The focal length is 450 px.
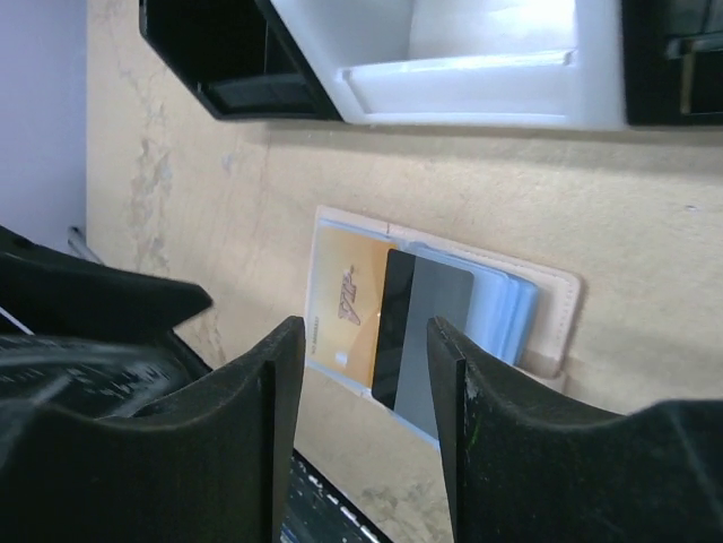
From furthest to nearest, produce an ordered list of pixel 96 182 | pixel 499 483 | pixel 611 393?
pixel 96 182 > pixel 611 393 > pixel 499 483

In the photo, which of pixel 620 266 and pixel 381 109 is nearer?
pixel 620 266

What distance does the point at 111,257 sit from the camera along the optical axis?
53.8cm

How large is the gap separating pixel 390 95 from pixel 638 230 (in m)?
0.109

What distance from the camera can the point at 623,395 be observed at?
17.1cm

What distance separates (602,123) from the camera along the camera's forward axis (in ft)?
0.450

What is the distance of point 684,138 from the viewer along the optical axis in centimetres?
14.9

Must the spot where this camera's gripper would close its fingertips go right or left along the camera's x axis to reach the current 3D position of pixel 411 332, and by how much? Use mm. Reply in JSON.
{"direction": "right", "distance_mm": 23}

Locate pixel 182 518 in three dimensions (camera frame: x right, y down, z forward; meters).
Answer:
(-0.026, 0.033, 0.060)

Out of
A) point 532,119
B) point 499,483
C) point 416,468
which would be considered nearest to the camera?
point 499,483

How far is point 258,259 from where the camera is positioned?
1.075ft

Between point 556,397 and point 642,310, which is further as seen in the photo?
point 642,310

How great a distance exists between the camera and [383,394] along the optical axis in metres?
0.246

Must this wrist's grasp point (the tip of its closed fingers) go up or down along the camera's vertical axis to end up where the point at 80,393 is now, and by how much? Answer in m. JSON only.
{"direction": "down", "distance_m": 0.023}

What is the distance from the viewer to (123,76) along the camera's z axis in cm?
45.9

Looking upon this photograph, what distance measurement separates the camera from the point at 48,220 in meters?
0.587

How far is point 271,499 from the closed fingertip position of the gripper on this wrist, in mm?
65

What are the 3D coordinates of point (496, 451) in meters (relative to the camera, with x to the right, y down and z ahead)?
(0.020, 0.027, 0.069)

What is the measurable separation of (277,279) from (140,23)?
0.171 m

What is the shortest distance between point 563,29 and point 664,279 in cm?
10.2

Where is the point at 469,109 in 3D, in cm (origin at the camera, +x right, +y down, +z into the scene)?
(3.7, -6.2, 16.4)

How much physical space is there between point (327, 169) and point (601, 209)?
0.514ft

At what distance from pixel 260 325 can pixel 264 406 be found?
25.1cm

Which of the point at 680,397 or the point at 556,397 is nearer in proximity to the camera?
the point at 556,397

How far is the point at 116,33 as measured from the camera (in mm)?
460

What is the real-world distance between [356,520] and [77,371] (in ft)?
0.671

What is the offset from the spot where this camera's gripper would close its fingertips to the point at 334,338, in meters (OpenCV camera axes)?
(-0.020, 0.022, 0.126)
